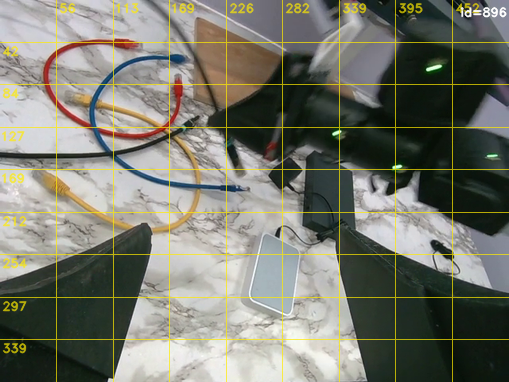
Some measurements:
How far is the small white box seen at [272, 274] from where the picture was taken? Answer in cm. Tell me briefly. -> Depth: 42.4 centimetres.
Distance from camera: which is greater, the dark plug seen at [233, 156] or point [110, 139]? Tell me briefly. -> Farther: point [110, 139]
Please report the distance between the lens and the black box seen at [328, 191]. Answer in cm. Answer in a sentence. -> I'd say 56.3 centimetres.
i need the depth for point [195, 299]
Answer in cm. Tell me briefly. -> Close to 37.7 centimetres.
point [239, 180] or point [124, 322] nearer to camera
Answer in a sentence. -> I'd say point [124, 322].
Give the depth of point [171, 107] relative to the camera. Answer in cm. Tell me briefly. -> Looks like 49.6 centimetres.
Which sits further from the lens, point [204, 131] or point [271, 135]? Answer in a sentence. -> Point [204, 131] is the farther one.
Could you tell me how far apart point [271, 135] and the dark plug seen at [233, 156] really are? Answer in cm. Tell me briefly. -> Straight line: 7.3 centimetres.
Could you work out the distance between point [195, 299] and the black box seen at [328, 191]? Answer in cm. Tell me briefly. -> Roughly 30.7 centimetres in a straight line.
